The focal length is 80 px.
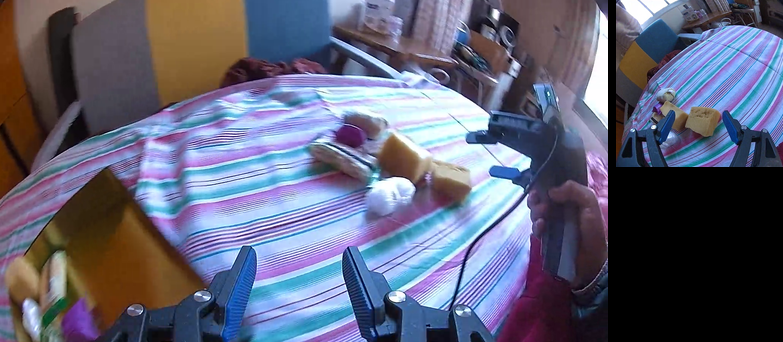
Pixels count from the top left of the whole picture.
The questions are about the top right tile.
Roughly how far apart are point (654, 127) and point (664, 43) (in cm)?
86.7

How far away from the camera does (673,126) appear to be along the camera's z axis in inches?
6.59

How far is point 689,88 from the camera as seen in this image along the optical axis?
261 millimetres

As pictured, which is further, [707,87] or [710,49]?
[710,49]

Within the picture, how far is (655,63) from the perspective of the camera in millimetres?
765

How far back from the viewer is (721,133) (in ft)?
0.466

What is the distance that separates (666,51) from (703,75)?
69.8cm

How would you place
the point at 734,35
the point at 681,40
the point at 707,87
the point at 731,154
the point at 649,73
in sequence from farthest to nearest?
the point at 681,40 > the point at 649,73 > the point at 734,35 > the point at 707,87 > the point at 731,154

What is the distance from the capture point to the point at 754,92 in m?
0.154

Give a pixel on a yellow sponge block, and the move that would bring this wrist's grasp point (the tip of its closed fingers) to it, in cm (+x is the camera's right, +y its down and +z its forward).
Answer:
(703, 122), offset (0.9, 3.1, 1.7)

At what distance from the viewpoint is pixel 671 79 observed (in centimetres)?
33.6

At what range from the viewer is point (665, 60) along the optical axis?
0.572 m

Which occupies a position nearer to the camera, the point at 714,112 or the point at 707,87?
the point at 714,112

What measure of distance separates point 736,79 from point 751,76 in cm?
4.3

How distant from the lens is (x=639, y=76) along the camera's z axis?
0.724 meters

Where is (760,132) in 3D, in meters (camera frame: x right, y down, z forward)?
(0.068, 0.052, 0.055)

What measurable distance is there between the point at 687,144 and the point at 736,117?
0.143 metres

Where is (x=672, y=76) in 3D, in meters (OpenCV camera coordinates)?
(-0.124, -0.035, 0.345)

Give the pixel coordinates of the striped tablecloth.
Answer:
[744, 72]
